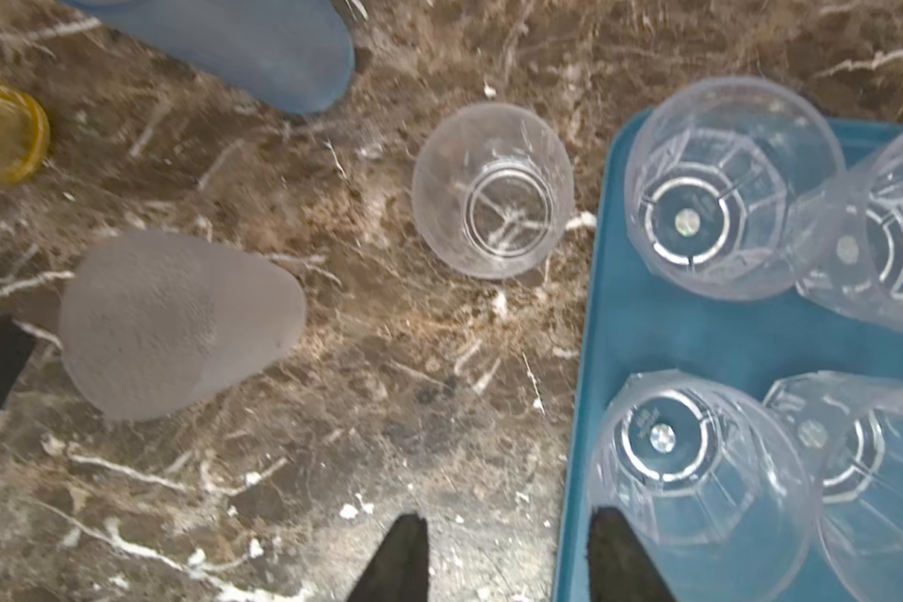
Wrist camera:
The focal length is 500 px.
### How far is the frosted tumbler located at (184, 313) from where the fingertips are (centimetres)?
18.5 centimeters

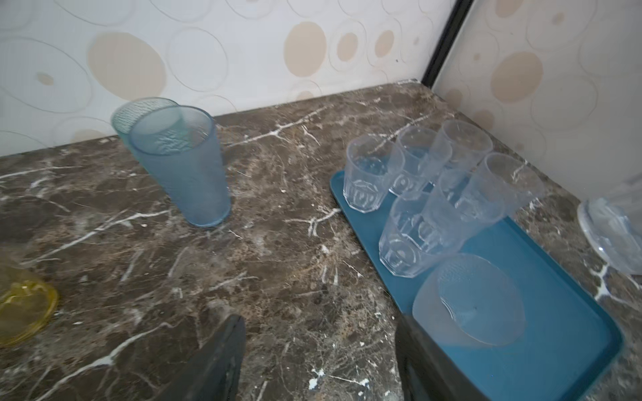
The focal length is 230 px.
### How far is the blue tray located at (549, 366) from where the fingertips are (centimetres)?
35.4 centimeters

